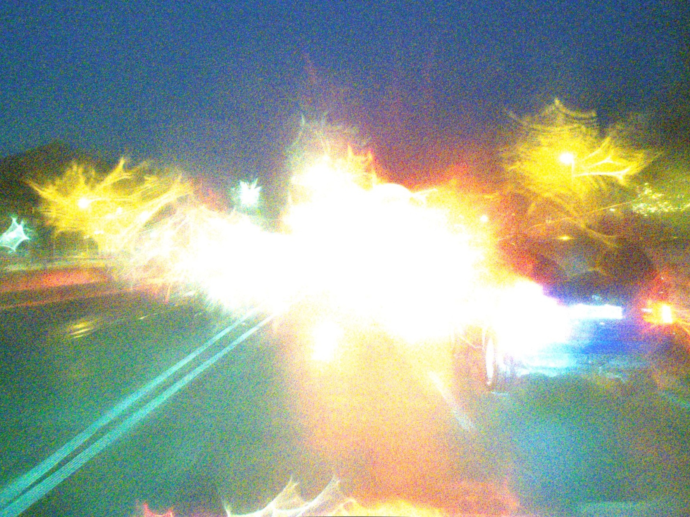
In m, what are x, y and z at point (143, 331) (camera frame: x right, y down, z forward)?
(-3.65, 1.27, 12.64)

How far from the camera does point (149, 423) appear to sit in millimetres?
6356

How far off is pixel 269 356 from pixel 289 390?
95.0 inches

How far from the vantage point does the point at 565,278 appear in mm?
6762

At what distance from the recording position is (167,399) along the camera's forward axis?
7240 mm

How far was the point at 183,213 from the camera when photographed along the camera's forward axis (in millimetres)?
35797

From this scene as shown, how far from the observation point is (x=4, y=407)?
680cm

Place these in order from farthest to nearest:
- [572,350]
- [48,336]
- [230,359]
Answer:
[48,336], [230,359], [572,350]

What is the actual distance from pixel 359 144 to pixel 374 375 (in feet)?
214

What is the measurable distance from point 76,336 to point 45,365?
11.7ft

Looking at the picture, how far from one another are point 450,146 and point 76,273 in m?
55.8

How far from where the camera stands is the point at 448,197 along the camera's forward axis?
72701mm

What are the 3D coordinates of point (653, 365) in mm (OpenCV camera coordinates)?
(2781, 925, 6256)

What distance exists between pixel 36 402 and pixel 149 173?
135 ft

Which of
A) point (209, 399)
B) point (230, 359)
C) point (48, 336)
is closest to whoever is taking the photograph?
point (209, 399)

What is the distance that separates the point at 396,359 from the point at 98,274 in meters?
15.2

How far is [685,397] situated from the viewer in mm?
6739

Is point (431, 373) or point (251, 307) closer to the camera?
point (431, 373)

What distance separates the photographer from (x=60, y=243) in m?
70.3

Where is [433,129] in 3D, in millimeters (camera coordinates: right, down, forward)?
(9165, -12826, 72047)

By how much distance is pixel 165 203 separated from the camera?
117 feet

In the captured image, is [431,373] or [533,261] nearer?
[533,261]

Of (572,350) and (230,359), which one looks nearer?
(572,350)
